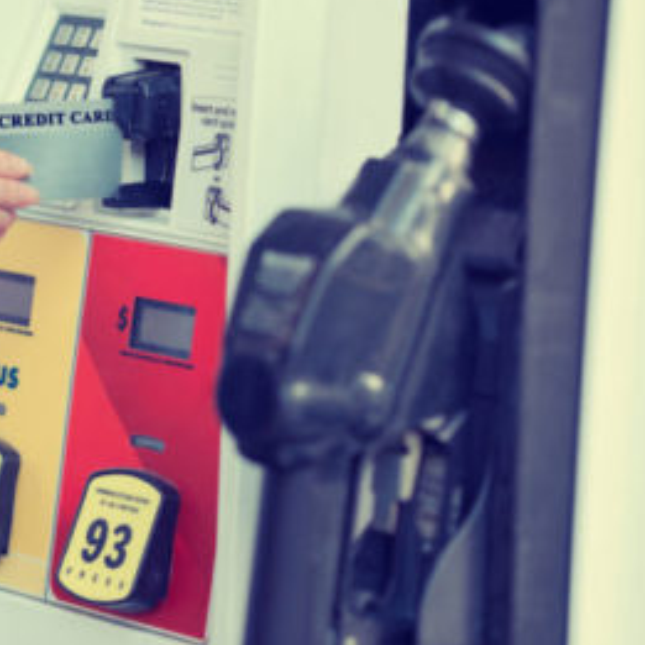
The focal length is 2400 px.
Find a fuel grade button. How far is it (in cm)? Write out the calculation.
Position in the image: (122, 542)
Edge pixels: (102, 606), (142, 473)
Apparent span = √((142 − 102)² + (606 − 473)²) = 139 px
Real span ≈ 8.0 cm
Distance from the camera = focal length × real span ÷ apparent span = 2400 × 8.0 ÷ 139 = 138.1 cm
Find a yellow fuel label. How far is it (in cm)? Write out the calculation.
Position in the image: (6, 379)
Edge pixels: (1, 586), (21, 221)
Apparent span = √((21 − 1)² + (586 − 221)²) = 366 px
Real span ≈ 22.0 cm
Distance from the camera = focal length × real span ÷ apparent span = 2400 × 22.0 ÷ 366 = 144.3 cm
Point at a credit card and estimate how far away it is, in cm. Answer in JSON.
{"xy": [63, 144], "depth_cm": 135.4}
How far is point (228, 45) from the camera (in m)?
1.34
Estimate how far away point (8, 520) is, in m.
1.44
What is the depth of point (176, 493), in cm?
136.5
